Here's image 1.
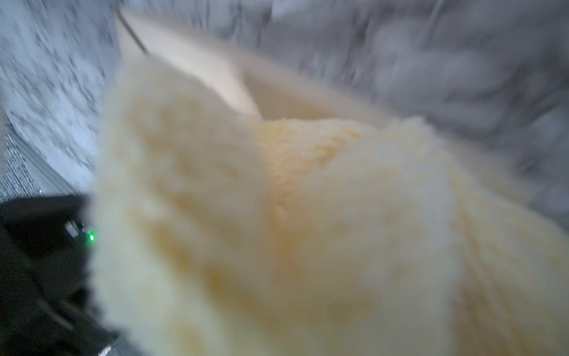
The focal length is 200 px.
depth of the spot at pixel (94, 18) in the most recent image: 129 millimetres
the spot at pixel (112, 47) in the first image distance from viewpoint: 132 millimetres
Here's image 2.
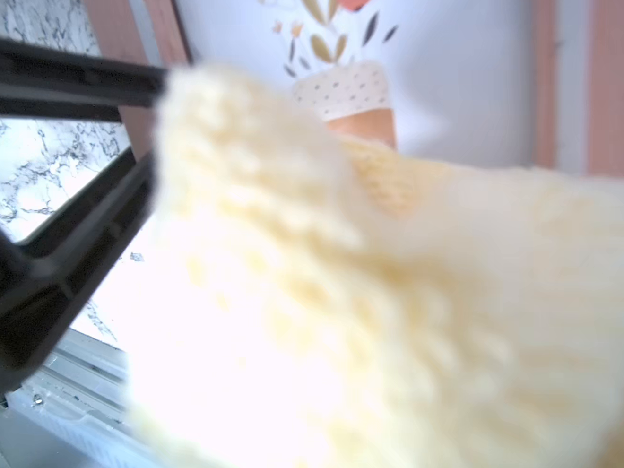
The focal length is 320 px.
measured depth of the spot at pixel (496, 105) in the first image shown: 58 millimetres
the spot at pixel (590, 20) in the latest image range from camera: 55 millimetres
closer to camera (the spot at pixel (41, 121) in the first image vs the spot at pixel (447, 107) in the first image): The spot at pixel (447, 107) in the first image
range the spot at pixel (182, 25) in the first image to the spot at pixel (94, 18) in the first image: 83 millimetres
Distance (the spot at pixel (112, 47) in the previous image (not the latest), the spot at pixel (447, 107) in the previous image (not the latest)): 187 millimetres
